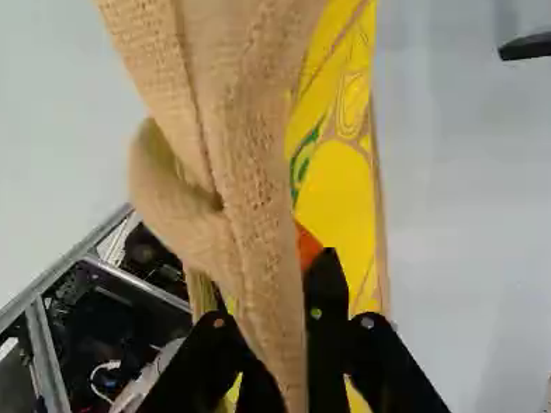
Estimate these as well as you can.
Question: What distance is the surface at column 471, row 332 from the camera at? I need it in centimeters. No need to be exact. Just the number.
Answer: 94

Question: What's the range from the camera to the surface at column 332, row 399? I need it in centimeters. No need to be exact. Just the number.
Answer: 10

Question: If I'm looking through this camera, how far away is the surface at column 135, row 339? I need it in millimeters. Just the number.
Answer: 496

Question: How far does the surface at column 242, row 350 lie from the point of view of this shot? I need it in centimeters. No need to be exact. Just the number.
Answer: 12

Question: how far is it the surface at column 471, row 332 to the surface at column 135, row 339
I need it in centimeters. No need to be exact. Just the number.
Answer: 89

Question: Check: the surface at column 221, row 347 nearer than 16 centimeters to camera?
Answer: Yes.

